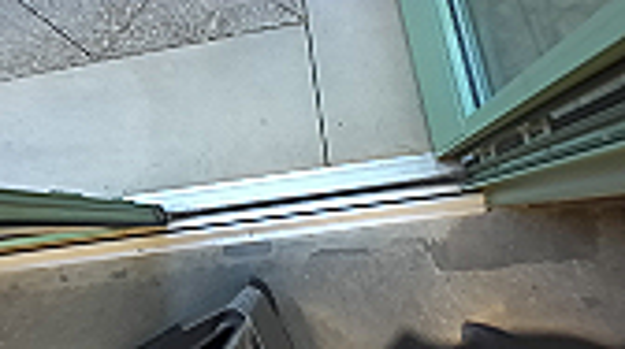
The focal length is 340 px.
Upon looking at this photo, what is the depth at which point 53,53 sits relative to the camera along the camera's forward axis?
3.719ft

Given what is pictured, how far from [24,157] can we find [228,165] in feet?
2.581

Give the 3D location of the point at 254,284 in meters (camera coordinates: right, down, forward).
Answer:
(-0.170, 0.331, 1.014)

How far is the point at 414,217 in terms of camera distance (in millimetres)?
988

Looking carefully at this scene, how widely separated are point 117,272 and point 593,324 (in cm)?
139.5

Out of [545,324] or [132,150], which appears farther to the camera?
[132,150]

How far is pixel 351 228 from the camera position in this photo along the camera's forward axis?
101.1 centimetres

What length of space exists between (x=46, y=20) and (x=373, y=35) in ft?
3.570

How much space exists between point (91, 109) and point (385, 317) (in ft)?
4.098

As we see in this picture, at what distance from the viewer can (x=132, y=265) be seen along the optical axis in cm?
109.9

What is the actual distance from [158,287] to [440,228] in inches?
35.17

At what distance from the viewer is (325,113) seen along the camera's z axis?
110.2 centimetres

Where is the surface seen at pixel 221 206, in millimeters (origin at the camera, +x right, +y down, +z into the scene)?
(-290, 102, 1086)

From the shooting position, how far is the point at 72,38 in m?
1.106

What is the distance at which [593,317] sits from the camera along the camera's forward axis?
0.885m

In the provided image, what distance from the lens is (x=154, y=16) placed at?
110.0 centimetres

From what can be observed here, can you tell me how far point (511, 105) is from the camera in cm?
57.8

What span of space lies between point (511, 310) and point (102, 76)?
1.551 m

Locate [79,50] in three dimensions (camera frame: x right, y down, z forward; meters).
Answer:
(-0.766, -0.414, 1.112)

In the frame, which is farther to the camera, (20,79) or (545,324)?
(20,79)
